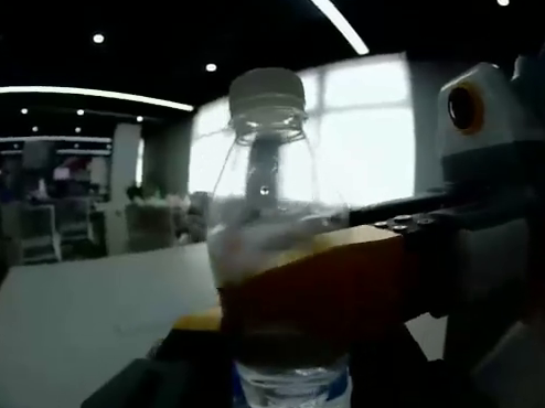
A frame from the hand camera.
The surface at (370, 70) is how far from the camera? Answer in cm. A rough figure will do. 217 cm
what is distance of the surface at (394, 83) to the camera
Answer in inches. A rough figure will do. 79 in
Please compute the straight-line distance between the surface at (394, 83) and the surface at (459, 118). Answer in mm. 2556 mm
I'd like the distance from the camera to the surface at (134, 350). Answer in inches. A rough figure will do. 13 in
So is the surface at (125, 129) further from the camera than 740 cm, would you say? no
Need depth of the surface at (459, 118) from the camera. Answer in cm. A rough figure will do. 9 cm
